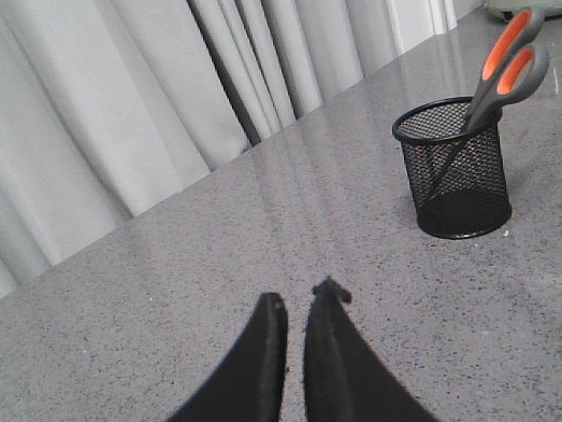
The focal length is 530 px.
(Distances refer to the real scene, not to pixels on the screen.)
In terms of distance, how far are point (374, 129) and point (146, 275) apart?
1.190 feet

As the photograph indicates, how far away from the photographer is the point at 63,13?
591mm

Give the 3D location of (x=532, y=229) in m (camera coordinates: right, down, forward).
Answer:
(0.206, 0.015, 0.433)

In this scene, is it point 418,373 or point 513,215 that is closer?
point 418,373

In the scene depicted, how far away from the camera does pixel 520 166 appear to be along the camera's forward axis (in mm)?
528

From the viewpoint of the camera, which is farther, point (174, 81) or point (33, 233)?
point (174, 81)

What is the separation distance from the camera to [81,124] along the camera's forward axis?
2.099 ft

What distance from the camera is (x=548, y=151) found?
0.537 metres

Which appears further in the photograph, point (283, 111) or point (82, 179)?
point (283, 111)

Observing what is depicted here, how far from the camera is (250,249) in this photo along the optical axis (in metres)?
0.538

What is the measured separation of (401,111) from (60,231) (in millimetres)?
477

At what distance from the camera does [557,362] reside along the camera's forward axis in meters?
0.318

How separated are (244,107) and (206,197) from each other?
0.671 ft

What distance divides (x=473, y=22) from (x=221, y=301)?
34.92 inches

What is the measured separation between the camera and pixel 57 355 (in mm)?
474

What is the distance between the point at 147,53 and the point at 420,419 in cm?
70.4

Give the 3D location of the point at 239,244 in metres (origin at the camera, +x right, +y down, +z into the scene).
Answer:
(-0.043, 0.035, 0.551)

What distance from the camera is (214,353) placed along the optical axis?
16.39 inches

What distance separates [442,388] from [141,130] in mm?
487

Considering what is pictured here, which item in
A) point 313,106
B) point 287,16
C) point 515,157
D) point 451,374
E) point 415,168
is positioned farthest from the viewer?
point 313,106

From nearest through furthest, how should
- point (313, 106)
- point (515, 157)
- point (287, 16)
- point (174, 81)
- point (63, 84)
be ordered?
point (515, 157) → point (63, 84) → point (174, 81) → point (287, 16) → point (313, 106)

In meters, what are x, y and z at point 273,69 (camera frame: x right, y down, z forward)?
(-0.012, -0.228, 0.844)

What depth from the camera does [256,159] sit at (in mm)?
745
